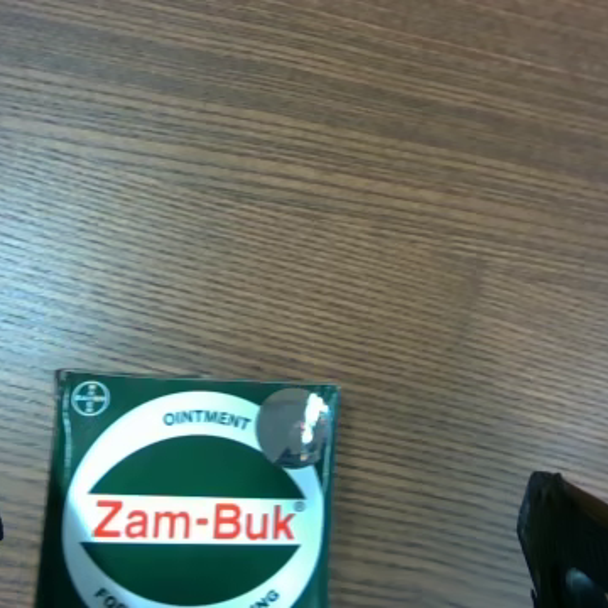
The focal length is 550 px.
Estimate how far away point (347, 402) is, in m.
0.153
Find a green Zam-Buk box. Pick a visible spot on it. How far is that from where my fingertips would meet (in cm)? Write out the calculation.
Where the fingertips would meet: pixel (256, 499), depth ≈ 9.5 cm
Green Zam-Buk box: pixel (190, 492), depth ≈ 11.8 cm
Forward = object depth − fingertip depth = 11.8 − 9.5 = 2.3 cm
Right of the fingertips ≈ -1.5 cm
Down from the fingertips ≈ 0.6 cm
Distance = √(forward² + right² + down²) = √(2.3² + (-1.5)² + 0.6²) = 2.8 cm
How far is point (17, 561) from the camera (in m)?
0.138
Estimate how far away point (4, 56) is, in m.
0.155
